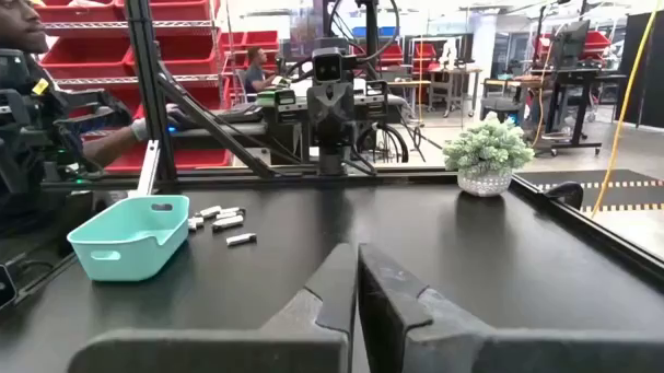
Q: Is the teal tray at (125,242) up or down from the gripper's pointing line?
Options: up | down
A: down
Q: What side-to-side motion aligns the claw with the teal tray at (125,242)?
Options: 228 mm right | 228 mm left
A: 228 mm left
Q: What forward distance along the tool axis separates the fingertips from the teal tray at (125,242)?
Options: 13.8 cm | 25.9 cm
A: 25.9 cm
